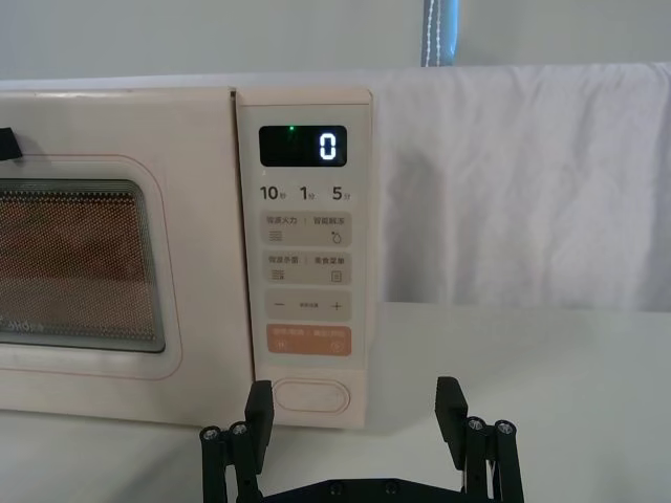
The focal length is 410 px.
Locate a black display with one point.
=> 303,144
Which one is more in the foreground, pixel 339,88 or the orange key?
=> Pixel 339,88
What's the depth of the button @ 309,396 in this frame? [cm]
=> ~30.3 centimetres
